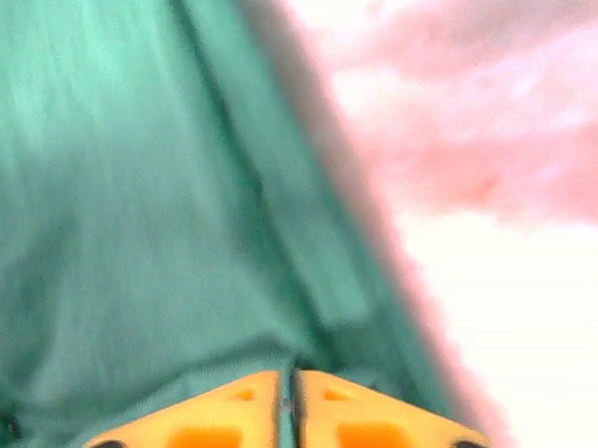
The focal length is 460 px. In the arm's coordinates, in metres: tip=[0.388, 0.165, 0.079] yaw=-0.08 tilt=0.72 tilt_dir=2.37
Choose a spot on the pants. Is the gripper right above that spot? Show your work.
Pants: pixel (90, 228)
Where the gripper would land: (408, 322)
Gap right in the picture ≈ -0.146 m
Gap up in the picture ≈ 0.030 m
Picture right, in the arm's axes = (cos(yaw), sin(yaw)) = (cos(-0.08), sin(-0.08)) = (0.997, -0.080)
Picture up, in the arm's axes = (-sin(yaw), cos(yaw)) = (0.080, 0.997)
Move = gap right · picture right + gap up · picture up = -0.146 · (0.997, -0.080) + 0.030 · (0.080, 0.997) = (-0.143, 0.042) m
Target = tip + move = (0.388, 0.165) + (-0.143, 0.042) = (0.245, 0.207) m
Distance to move = √((-0.143)² + 0.042²) = 0.149 m
Lined up (within 0.02 m)? 0.149 ≥ 0.02, so no
